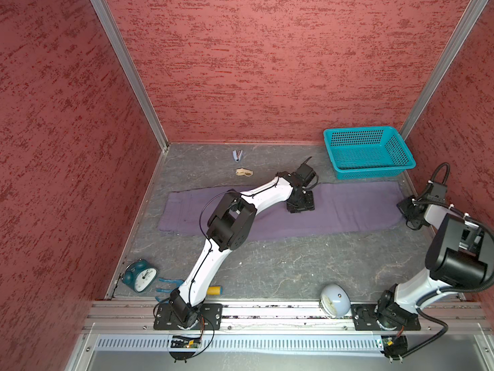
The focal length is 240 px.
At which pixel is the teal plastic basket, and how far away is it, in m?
(368, 151), 1.214 m
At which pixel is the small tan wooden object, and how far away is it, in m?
(241, 171), 1.104 m
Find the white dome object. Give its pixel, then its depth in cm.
(334, 298), 71.6 cm
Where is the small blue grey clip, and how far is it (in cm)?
(236, 154), 117.1 cm
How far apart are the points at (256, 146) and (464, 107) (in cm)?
85.0
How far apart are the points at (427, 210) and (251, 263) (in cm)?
58.4
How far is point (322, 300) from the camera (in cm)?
75.8
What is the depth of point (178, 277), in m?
0.83
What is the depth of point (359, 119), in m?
1.15
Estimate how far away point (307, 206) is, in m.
0.88
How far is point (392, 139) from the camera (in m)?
1.17
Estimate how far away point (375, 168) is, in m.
1.00
